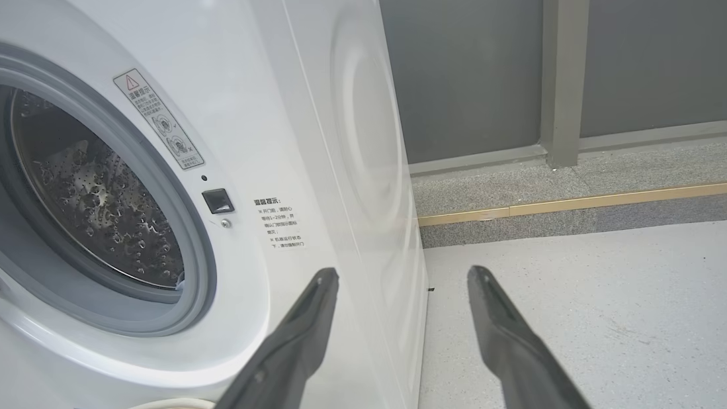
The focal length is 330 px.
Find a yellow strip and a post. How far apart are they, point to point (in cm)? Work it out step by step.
Yellow strip: at (610, 200), depth: about 88.1 cm
Post: at (559, 77), depth: about 95.0 cm
Offset across the image: about 38.2 cm
Depth offset = 95.0 - 88.1 = 6.9 cm
Straight-line distance = sqrt(offset across the image^2 + depth offset^2) = sqrt(38.2^2 + 6.9^2) = 38.8 cm
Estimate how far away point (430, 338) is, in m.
0.708
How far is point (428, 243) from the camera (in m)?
1.005
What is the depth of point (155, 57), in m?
0.214
